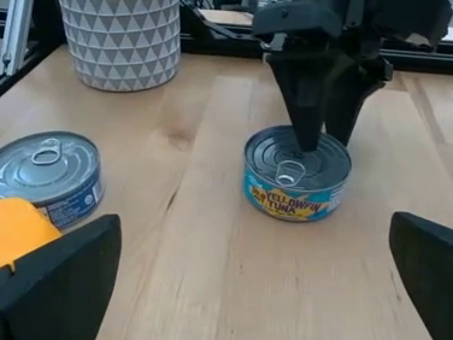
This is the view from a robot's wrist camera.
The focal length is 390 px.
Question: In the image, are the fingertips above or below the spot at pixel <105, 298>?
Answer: above

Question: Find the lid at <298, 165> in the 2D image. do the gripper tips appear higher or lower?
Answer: lower

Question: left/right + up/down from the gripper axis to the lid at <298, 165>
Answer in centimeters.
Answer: right 4.6 centimetres, then down 5.1 centimetres

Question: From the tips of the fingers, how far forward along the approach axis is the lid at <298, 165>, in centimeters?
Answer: 18.3 centimetres

